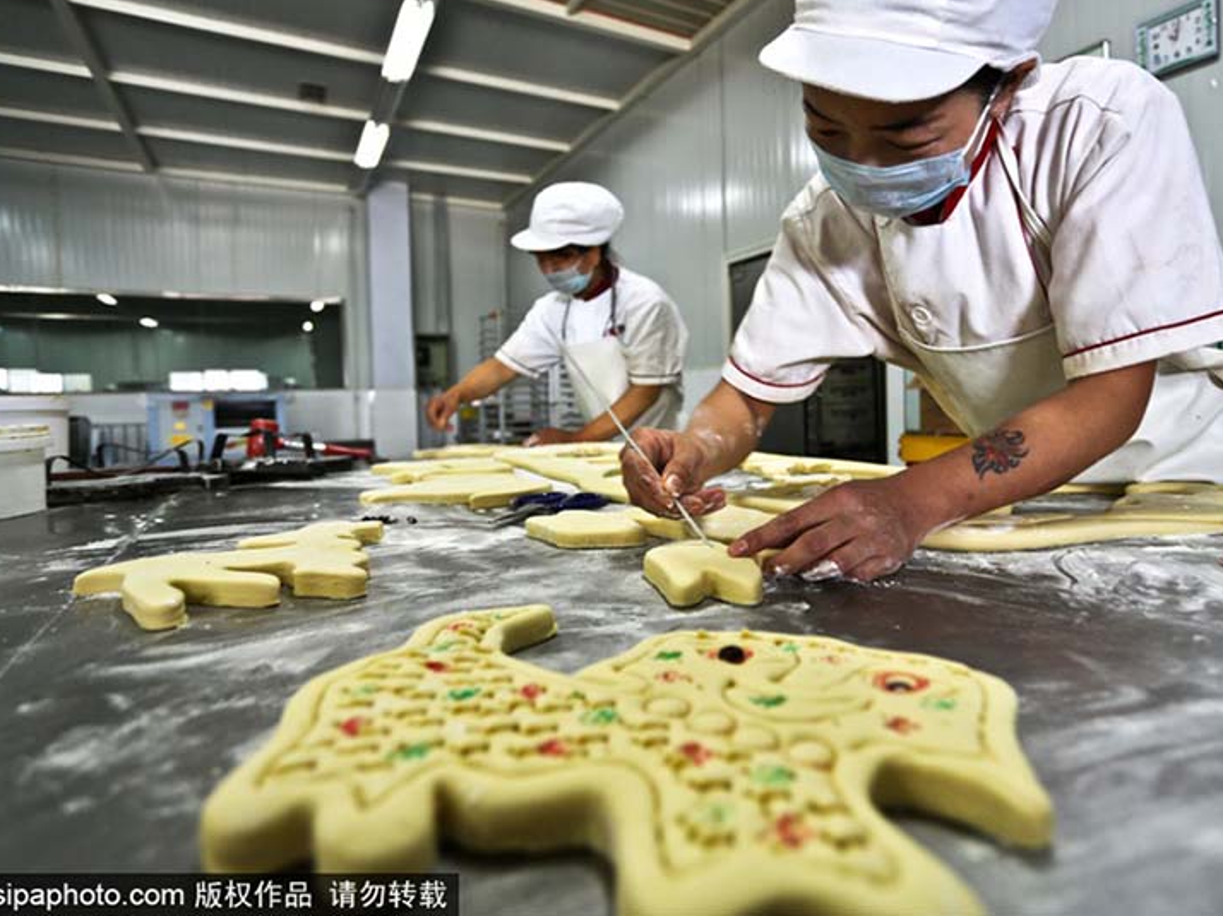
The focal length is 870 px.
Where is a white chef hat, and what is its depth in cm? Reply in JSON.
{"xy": [571, 218], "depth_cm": 204.1}
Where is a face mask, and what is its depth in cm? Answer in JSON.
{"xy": [900, 178], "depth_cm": 81.6}
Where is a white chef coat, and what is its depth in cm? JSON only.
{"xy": [1032, 285], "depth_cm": 93.5}
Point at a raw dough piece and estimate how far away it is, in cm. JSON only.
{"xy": [1117, 519], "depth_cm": 90.0}
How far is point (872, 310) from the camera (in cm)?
109.0
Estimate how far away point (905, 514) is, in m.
0.783
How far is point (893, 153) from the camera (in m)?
0.800
